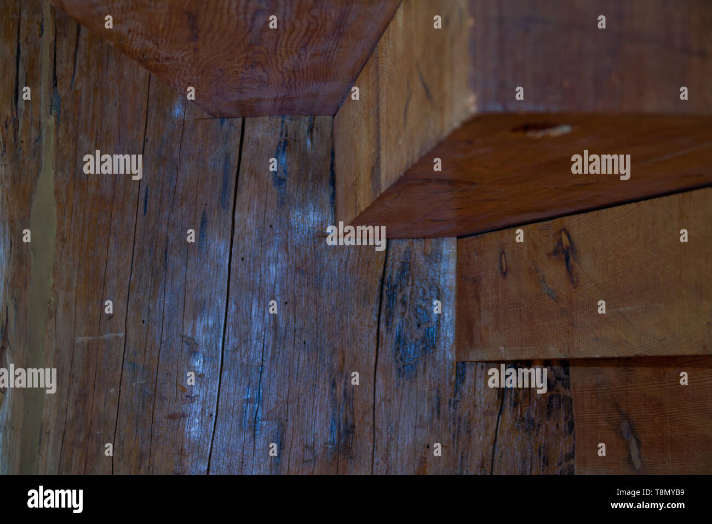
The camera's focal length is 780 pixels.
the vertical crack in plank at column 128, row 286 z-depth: 0.969 metres
